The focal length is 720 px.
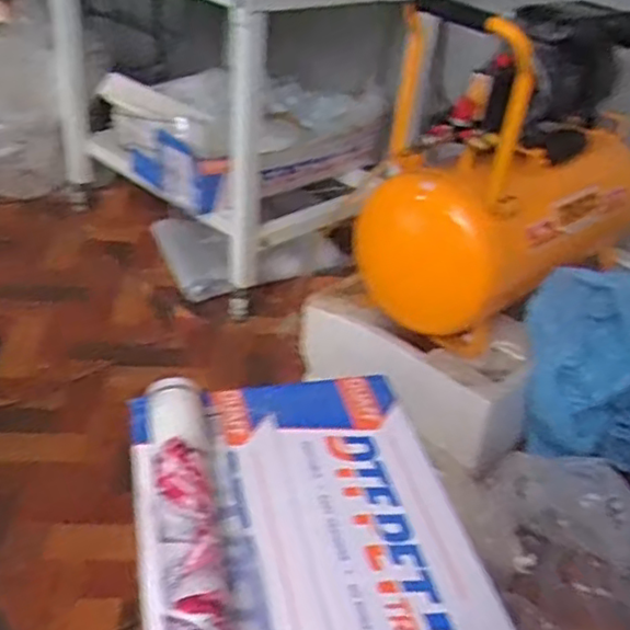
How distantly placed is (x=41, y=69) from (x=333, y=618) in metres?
1.91

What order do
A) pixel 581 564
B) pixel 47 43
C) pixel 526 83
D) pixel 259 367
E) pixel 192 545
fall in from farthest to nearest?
pixel 47 43
pixel 259 367
pixel 581 564
pixel 526 83
pixel 192 545

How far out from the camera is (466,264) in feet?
4.22

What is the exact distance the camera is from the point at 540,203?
1.38m

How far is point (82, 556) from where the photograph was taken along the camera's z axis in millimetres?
1162

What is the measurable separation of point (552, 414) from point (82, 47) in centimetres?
158.6

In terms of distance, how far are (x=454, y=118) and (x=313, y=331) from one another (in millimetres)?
559

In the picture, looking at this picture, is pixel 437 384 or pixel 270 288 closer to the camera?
pixel 437 384

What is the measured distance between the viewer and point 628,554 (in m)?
0.98

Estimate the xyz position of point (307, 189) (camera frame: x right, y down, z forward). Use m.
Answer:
(-0.023, -0.380, 2.196)

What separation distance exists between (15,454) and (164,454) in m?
0.79

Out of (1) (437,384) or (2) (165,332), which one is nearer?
(1) (437,384)

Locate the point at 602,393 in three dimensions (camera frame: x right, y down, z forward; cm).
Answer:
(53.0, 14.6, 131.8)

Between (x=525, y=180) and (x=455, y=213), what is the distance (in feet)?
0.67

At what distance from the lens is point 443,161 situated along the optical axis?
1.25 meters

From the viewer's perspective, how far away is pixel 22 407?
1.49 m

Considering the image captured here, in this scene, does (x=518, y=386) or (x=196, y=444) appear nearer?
(x=196, y=444)

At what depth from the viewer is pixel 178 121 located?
6.039 feet

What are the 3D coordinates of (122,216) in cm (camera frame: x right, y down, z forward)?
(-63.7, -32.6, 243.0)

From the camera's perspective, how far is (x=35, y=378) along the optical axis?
154.6 cm

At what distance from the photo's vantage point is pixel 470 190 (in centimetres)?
123.7

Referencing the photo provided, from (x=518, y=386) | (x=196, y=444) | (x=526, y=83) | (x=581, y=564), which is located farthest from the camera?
(x=518, y=386)

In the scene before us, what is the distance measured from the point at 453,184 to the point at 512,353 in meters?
0.36
